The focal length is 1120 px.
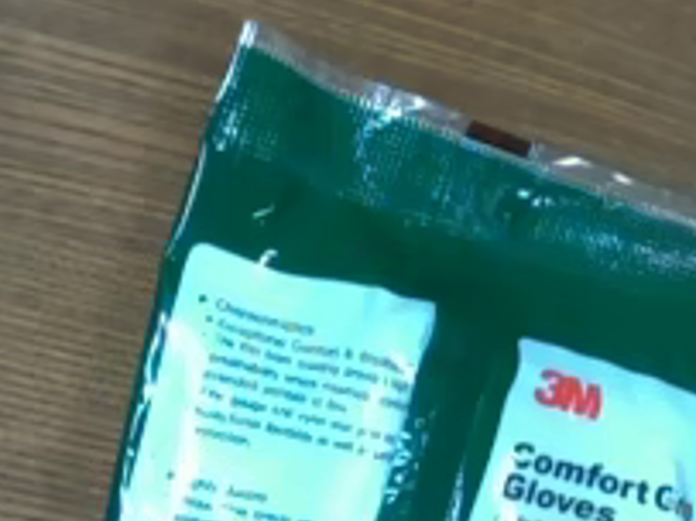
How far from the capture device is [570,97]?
262 millimetres

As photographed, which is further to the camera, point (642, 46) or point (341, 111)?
point (642, 46)

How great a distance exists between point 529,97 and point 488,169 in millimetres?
28

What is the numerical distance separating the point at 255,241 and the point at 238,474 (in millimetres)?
46

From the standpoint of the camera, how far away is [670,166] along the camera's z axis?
0.269 metres

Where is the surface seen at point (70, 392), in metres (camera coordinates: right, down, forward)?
(-0.055, 0.026, 0.219)

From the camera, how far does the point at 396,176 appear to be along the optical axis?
0.772 feet

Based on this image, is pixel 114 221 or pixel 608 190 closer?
pixel 114 221

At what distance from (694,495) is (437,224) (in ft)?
0.273

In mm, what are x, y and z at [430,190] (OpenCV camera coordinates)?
(18, -14, 237)

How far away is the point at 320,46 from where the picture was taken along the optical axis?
0.245 m

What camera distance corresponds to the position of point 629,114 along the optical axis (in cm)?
26.7

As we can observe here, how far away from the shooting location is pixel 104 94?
22.9cm

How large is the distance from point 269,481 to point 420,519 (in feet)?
0.106

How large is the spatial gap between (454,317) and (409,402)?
0.067 feet

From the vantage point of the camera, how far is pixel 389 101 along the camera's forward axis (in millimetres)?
239

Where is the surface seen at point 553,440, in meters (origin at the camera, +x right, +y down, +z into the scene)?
(0.044, 0.038, 0.233)

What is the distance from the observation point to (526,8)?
0.262 metres

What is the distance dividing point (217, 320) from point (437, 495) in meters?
0.057

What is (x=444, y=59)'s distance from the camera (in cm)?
25.4
